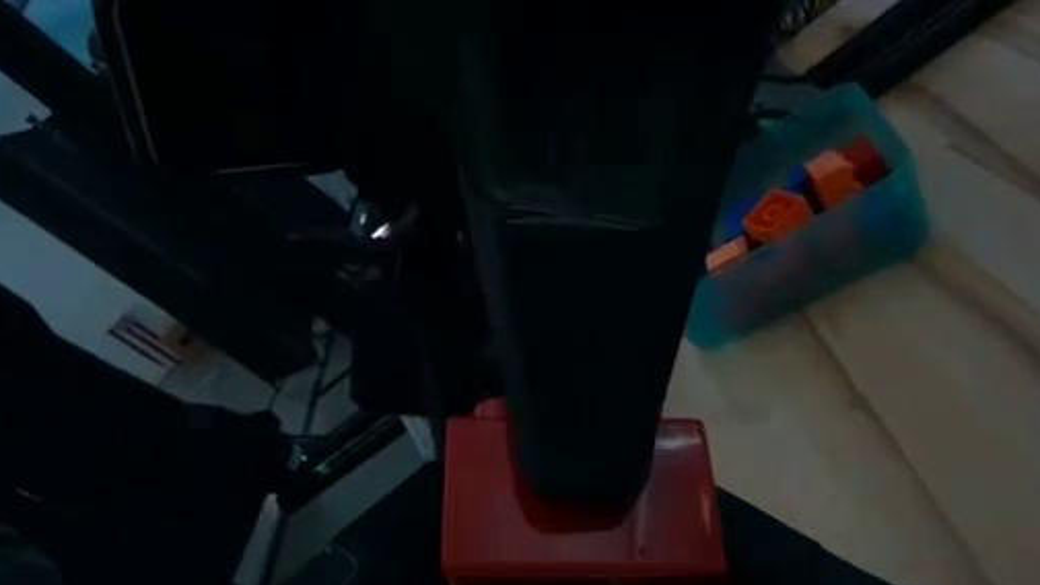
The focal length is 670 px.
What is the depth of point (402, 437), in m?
0.761
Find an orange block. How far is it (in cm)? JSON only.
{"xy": [781, 215], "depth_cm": 44.9}
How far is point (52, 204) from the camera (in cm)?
320.7
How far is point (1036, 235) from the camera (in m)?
0.377
